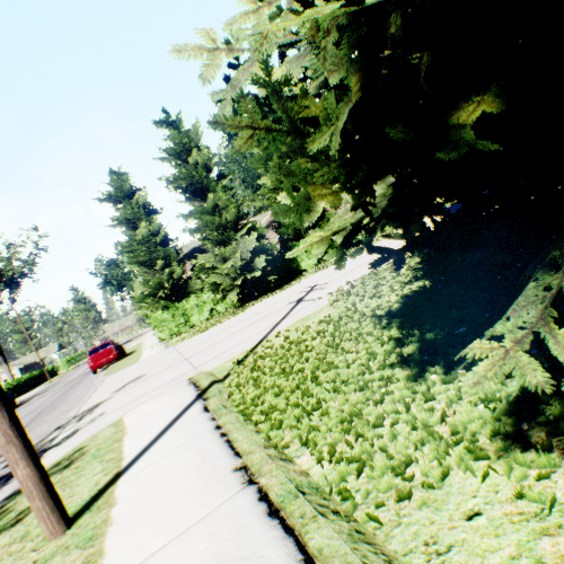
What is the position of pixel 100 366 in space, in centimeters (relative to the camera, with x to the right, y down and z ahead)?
(-1107, 514, 2339)

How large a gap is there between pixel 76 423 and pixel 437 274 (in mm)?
9332

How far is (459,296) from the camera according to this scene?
16.2 ft

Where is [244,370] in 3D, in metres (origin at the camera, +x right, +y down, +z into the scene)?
(-0.67, 1.63, 6.83)

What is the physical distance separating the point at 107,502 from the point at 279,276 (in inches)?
876

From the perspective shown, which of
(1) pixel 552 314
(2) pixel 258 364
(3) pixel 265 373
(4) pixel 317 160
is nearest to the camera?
(1) pixel 552 314

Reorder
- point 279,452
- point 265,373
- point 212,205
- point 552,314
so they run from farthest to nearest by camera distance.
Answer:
1. point 212,205
2. point 265,373
3. point 279,452
4. point 552,314

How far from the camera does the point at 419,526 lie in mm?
1887

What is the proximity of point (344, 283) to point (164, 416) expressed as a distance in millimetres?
7158

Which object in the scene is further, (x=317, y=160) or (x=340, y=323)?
(x=340, y=323)

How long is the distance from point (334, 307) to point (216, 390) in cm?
359

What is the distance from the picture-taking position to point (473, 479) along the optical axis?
1.98m

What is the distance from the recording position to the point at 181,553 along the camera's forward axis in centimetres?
250

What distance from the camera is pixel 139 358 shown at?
63.1 ft

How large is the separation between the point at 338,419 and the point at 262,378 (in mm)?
2496

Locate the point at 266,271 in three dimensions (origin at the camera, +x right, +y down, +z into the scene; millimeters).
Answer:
(-1016, -810, 26396)

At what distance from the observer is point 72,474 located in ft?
17.4

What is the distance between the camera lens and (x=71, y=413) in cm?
1172

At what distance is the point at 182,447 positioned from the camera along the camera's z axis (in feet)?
14.2

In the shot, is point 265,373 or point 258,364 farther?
point 258,364

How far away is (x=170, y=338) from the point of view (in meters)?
23.2

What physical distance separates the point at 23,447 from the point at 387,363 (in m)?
3.59

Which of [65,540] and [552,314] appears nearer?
[552,314]
